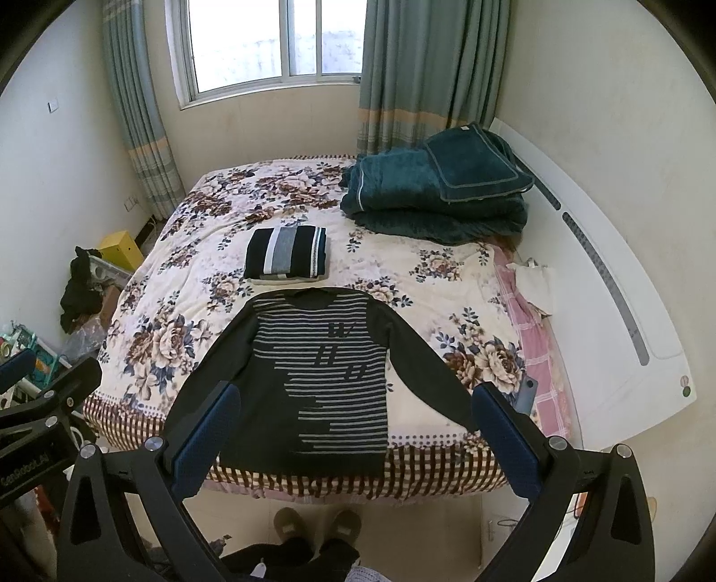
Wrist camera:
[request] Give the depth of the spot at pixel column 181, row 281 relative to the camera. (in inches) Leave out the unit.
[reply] 32.0
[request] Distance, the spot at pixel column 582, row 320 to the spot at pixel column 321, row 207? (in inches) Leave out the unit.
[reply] 39.5
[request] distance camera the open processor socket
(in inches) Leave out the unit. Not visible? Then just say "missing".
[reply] missing
